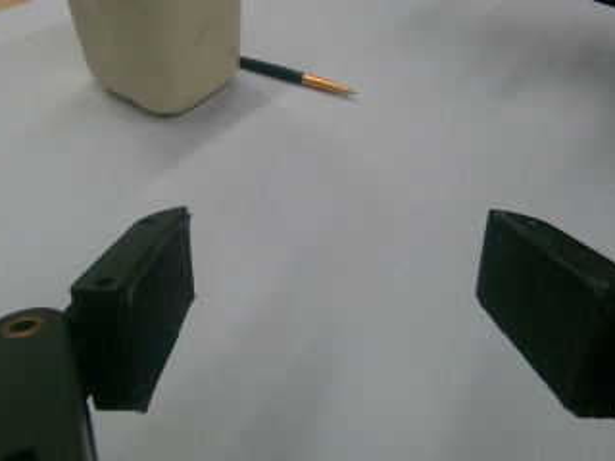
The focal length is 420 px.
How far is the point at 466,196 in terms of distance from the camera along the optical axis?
0.848 ft

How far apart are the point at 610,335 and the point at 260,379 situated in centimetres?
12.9

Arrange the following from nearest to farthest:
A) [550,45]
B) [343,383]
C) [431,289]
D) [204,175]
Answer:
[343,383] → [431,289] → [204,175] → [550,45]

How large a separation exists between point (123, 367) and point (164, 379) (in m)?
0.10

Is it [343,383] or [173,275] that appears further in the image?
[343,383]

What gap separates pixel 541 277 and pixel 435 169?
0.20 m

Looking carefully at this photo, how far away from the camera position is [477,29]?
409 mm

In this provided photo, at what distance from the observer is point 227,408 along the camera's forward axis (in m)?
0.16

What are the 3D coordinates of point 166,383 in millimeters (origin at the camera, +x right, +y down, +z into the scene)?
(-56, 60, 163)

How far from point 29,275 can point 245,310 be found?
3.86 inches

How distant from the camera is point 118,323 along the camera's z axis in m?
0.07

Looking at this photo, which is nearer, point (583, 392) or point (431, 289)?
point (583, 392)

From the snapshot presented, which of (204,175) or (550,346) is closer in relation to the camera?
(550,346)

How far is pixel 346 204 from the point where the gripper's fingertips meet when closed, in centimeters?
12.9

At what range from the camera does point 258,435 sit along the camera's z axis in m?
0.16

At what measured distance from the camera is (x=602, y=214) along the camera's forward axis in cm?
26.6

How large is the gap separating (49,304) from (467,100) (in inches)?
12.26

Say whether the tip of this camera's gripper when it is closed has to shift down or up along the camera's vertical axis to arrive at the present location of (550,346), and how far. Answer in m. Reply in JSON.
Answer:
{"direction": "down", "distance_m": 0.020}

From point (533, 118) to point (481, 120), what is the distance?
1.78 inches

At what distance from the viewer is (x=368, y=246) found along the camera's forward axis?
22.2 cm

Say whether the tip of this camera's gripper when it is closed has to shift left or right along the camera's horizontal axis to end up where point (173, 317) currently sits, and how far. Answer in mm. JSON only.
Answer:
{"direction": "left", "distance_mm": 35}

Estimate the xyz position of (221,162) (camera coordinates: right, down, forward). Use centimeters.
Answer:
(-5.1, -4.0, 24.6)

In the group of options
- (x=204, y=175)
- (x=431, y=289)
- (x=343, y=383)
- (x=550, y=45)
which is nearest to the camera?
(x=343, y=383)

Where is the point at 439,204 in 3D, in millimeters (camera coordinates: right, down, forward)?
(78, -15, 251)

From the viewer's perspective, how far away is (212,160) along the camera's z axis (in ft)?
0.81

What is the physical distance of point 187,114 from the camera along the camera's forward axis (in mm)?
269

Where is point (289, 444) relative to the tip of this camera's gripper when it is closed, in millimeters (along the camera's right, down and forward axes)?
(-13, 78, 44)
